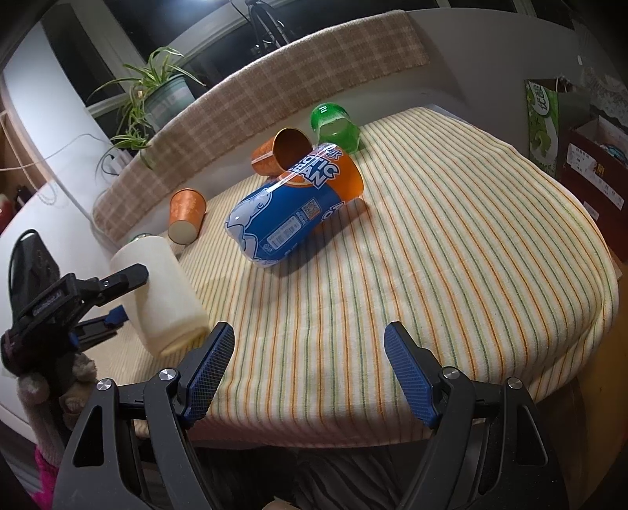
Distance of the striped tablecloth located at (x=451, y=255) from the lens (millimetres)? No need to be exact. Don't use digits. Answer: one hundred fifty-two millimetres
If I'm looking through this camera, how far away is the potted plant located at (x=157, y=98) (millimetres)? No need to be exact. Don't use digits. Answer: four hundred fifteen millimetres
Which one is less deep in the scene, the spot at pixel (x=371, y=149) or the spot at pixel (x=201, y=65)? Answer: the spot at pixel (x=371, y=149)
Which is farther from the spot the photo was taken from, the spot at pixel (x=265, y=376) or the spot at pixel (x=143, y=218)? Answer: the spot at pixel (x=143, y=218)
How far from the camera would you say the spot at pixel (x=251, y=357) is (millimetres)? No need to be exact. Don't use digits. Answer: one hundred seventy-six millimetres
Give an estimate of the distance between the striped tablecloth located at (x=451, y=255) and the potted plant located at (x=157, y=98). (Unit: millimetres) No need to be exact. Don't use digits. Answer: six hundred eighty-six millimetres
